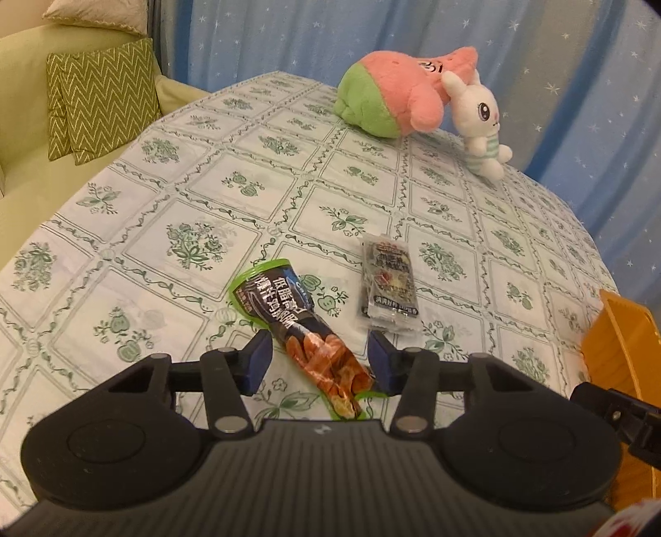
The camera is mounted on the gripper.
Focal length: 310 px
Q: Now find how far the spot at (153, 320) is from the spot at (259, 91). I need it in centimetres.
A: 42.6 centimeters
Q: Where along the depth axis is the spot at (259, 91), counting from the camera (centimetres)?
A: 44.9 centimeters
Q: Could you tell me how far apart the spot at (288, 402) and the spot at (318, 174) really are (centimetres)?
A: 22.6 centimeters
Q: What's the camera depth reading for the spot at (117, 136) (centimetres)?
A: 77.0 centimeters
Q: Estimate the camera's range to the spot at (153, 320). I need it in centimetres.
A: 16.3 centimeters
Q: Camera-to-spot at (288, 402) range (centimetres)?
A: 15.5 centimeters
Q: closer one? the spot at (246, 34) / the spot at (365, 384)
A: The spot at (365, 384)
